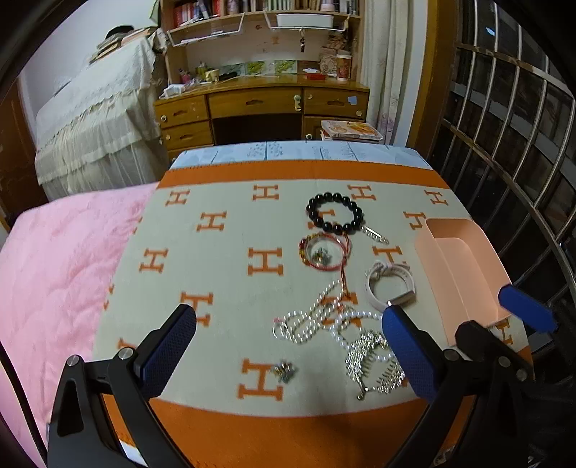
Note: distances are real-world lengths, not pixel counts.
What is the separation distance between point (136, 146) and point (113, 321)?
121.3 cm

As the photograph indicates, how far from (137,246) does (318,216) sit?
30.3 centimetres

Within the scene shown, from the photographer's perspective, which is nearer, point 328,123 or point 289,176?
point 289,176

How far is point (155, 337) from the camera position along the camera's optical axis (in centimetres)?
7.5

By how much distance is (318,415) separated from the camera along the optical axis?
168 millimetres

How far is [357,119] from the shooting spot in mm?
1005

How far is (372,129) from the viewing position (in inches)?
33.85

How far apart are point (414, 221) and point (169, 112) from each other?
127.7 centimetres

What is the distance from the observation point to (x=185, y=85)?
3.222ft

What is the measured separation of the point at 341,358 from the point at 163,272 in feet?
0.838

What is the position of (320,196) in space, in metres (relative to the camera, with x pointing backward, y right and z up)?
(-0.357, 0.057, 0.079)

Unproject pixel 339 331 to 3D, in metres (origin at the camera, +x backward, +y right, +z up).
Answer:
(-0.226, 0.058, -0.096)

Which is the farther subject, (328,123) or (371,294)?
(328,123)

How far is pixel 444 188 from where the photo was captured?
0.402 meters

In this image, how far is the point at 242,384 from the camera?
0.191m

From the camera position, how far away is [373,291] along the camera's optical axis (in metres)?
0.256
